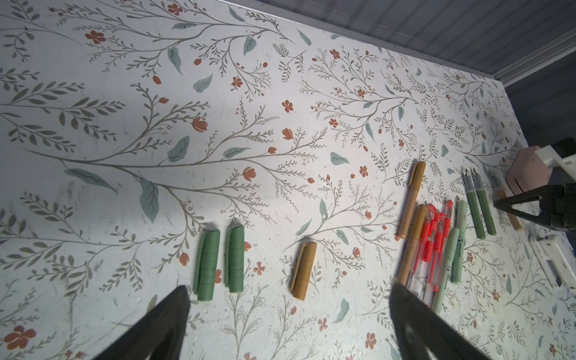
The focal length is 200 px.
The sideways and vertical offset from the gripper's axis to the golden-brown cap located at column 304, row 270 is 2 cm to the right and 9 cm down.
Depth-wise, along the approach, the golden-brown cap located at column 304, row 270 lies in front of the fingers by 9 cm.
